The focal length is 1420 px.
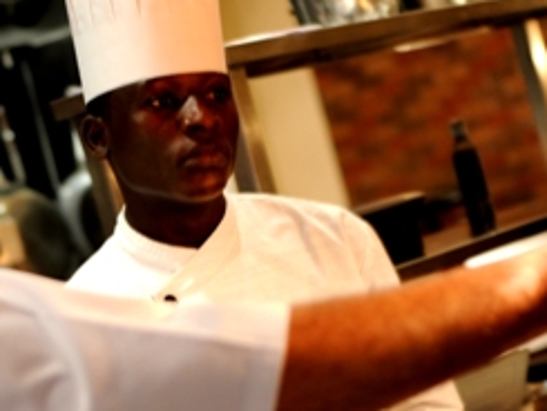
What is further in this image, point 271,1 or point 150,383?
point 271,1

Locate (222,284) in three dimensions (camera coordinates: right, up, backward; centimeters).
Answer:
(-8, -13, -229)

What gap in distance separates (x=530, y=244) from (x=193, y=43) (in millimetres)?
1911

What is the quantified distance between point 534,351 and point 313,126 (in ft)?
9.21

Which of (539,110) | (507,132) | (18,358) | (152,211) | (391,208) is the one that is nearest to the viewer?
(18,358)

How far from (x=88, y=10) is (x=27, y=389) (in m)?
1.39

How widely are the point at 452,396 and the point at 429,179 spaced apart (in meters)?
5.30

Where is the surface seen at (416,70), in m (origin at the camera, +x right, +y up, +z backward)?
(0.75, 0.71, -7.60)

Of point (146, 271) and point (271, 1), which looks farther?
point (271, 1)

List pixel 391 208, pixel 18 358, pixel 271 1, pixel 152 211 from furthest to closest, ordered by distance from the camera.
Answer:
pixel 271 1 → pixel 391 208 → pixel 152 211 → pixel 18 358

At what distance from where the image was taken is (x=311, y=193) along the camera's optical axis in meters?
6.63

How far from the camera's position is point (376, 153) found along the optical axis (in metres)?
7.66

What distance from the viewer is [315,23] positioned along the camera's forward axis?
3.07m

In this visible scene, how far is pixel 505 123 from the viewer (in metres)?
7.49

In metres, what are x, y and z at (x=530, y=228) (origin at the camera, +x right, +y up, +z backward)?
(0.56, -0.05, -3.18)

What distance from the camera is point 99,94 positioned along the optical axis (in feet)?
7.75

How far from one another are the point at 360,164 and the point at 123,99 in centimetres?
541

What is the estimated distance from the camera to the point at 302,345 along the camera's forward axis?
1113mm

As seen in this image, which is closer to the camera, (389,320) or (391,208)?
(389,320)

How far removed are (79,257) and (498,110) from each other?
3.52 m

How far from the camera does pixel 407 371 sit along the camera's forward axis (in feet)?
3.65

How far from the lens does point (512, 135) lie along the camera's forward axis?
7480 mm

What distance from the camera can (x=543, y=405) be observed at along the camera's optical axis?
10.5 feet
